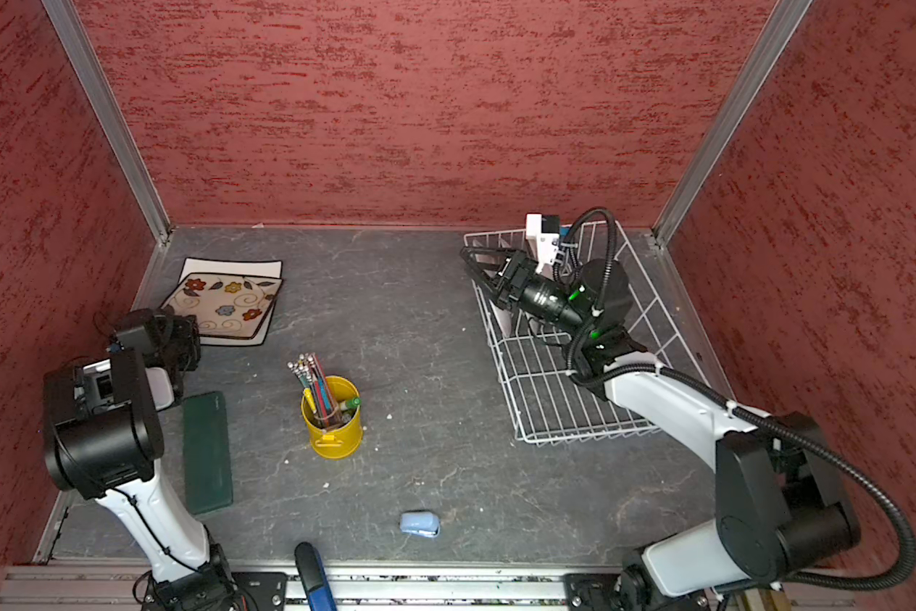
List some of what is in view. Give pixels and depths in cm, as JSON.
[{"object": "coloured pencils bundle", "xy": [326, 409], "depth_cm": 84.2}, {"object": "yellow pencil cup", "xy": [339, 441], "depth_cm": 82.7}]
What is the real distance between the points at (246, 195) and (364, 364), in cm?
49.9
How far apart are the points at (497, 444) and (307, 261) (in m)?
0.565
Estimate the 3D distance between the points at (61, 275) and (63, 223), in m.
0.089
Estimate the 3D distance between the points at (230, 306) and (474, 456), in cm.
54.5
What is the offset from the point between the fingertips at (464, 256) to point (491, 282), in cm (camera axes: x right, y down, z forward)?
2.6, 3.7, -7.7
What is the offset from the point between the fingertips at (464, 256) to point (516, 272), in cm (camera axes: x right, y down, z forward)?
6.0, 2.4, -7.6
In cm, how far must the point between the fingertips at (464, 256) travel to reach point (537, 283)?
11.6
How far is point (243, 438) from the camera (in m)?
0.917
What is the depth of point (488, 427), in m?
0.936
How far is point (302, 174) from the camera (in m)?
1.162
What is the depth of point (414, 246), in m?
1.226
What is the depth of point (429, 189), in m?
1.194
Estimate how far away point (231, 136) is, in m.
1.084
